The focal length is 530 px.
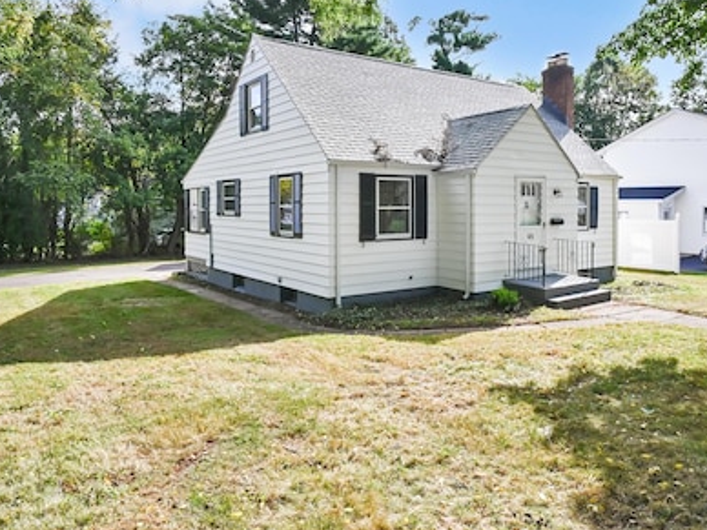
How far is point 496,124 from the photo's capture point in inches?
432

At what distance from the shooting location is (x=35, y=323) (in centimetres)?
1075

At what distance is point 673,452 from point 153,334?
7.95 meters

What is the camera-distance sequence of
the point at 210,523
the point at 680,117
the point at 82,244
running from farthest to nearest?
the point at 82,244, the point at 680,117, the point at 210,523

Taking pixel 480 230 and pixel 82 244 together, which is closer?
pixel 480 230

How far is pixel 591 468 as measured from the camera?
4097mm

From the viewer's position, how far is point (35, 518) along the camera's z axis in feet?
12.8

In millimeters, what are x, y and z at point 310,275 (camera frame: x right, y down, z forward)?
(-810, 186, 10930)

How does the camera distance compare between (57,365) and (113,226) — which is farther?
(113,226)

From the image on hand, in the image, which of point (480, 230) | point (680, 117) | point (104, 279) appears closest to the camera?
point (480, 230)

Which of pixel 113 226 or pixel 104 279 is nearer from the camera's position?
pixel 104 279

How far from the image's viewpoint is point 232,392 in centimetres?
609

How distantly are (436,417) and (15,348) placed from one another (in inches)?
270

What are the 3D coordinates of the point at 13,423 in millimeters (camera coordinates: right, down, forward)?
(-3147, 1455, 5543)

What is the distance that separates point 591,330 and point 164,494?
22.0ft

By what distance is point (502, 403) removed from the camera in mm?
5491

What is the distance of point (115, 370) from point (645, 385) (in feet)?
21.2

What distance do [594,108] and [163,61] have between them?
108 feet

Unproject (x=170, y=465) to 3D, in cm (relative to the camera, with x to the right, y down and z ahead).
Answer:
(-142, 157, 457)

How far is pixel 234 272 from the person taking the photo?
14.4 m

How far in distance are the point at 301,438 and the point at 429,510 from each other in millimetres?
1539

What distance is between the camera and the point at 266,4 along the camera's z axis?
28.0 m

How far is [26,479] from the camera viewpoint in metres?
4.43
